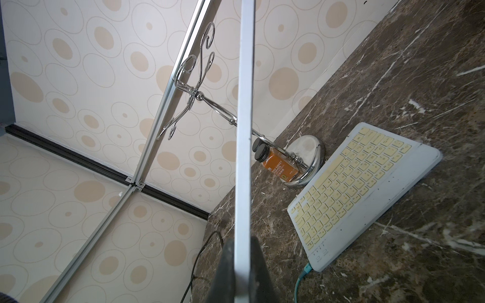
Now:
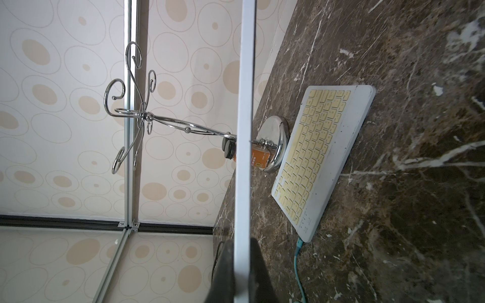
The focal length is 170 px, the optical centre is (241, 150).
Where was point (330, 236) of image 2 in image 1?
[345, 276]
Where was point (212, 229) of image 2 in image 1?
[208, 215]
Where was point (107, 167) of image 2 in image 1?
[134, 124]
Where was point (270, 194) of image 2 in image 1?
[286, 209]
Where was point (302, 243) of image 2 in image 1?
[311, 270]
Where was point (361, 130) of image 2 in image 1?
[413, 189]
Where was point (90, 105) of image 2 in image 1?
[140, 62]
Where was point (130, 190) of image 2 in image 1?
[148, 151]
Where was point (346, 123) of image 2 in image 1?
[397, 176]
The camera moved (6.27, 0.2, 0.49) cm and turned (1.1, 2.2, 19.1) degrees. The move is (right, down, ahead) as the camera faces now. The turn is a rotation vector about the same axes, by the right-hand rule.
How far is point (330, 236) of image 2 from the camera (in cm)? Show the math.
In image 1: (345, 276)
Lens distortion: small, but non-square pixels can throw off triangulation
Depth ≈ 25.0 cm
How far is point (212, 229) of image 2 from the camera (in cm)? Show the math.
In image 1: (208, 215)
Lens distortion: small, but non-square pixels can throw off triangulation
Depth ≈ 96.3 cm
